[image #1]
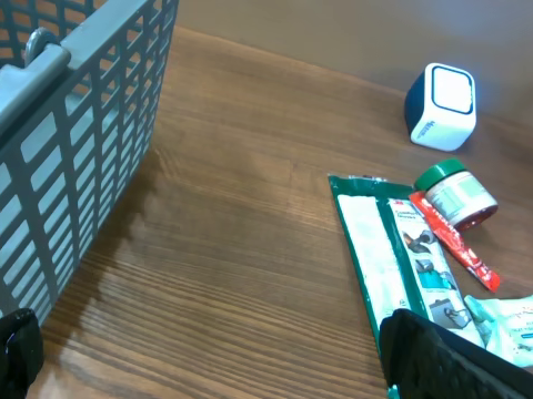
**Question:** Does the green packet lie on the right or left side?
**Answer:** Right.

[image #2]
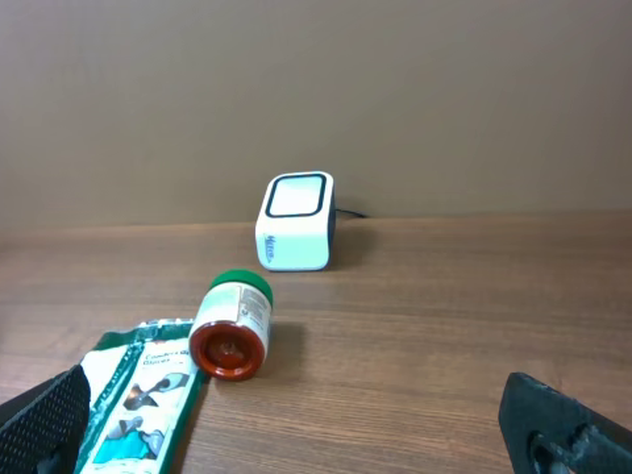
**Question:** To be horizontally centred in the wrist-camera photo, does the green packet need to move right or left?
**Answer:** Right.

